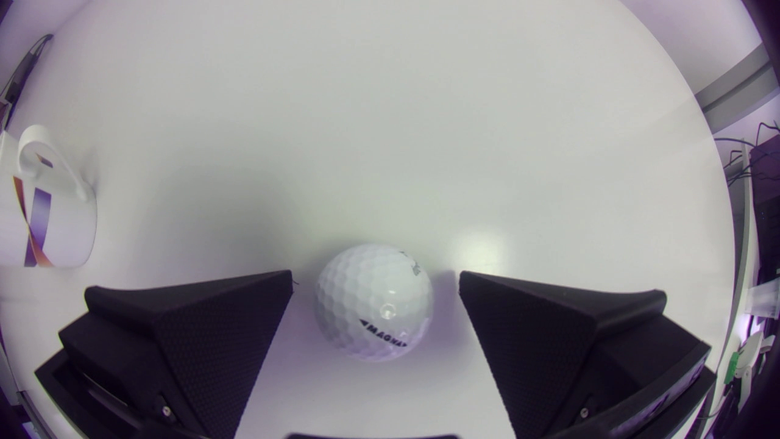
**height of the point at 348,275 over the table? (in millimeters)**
Its height is 35 millimeters.

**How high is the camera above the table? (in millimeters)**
The camera is at 125 millimeters.

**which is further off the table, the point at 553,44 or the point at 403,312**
It's the point at 403,312.

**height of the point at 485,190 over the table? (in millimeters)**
Its height is 0 millimeters.

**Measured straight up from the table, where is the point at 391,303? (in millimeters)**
It's 38 millimeters up.

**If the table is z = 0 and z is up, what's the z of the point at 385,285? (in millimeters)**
It's 38 millimeters up.

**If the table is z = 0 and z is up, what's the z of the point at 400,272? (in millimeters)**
Its height is 35 millimeters.

